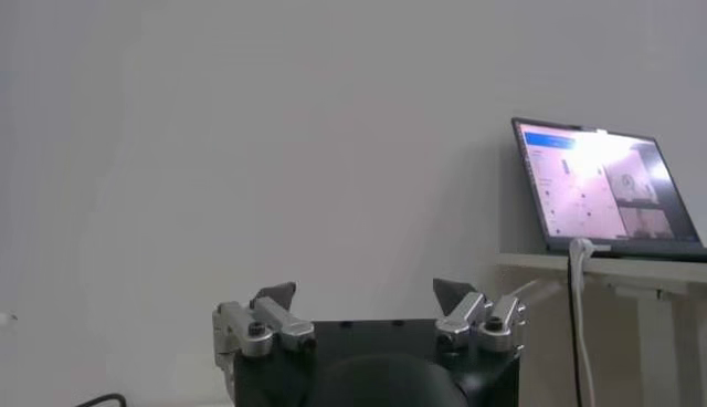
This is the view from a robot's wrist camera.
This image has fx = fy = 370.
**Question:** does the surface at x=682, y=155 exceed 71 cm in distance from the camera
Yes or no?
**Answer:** Yes

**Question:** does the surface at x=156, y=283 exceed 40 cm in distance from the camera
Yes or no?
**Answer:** Yes

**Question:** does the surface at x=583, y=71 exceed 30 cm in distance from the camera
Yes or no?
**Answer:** Yes

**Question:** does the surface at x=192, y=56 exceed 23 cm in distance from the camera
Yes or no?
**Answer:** Yes

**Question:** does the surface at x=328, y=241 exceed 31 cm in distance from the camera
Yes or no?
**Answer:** Yes

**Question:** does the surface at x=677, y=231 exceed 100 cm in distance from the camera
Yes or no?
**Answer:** No

